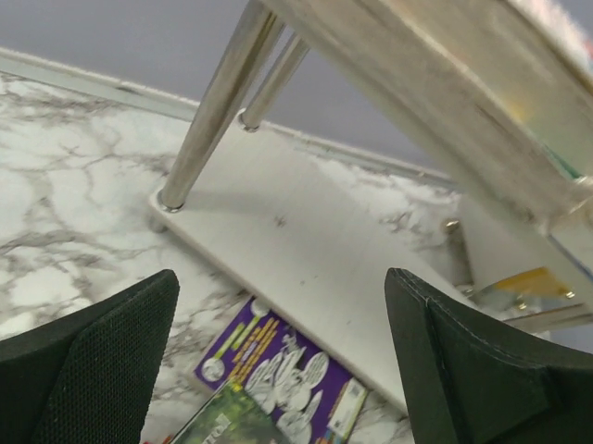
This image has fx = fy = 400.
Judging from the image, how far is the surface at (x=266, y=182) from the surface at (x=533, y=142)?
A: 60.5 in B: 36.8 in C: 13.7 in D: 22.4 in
C
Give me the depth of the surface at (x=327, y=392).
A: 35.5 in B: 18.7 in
B
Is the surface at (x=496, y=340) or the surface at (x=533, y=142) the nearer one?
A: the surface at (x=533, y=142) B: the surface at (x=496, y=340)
B
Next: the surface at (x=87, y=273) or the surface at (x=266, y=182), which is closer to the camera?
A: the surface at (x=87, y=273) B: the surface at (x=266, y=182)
A
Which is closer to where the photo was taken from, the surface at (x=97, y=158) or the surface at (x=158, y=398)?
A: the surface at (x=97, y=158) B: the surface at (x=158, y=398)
B
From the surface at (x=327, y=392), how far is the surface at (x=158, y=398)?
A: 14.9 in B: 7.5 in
B
